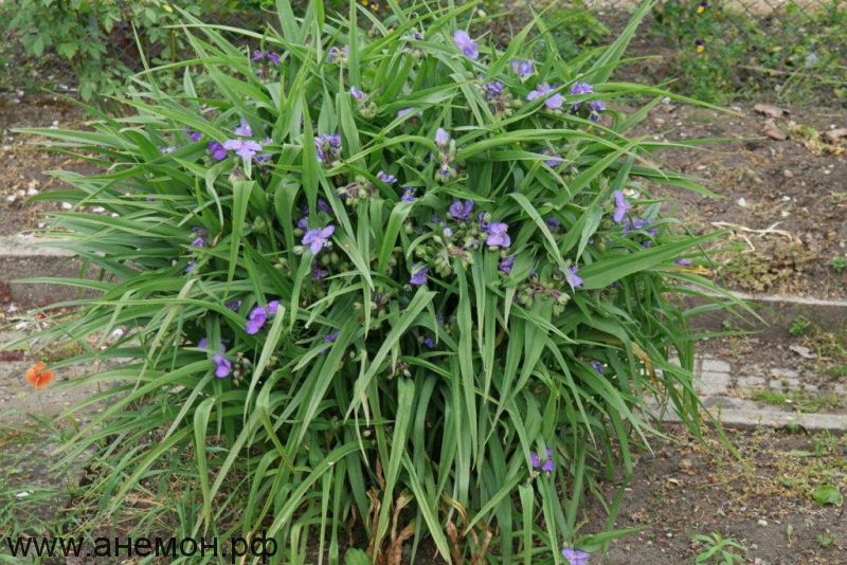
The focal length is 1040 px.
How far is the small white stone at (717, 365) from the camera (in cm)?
395.7
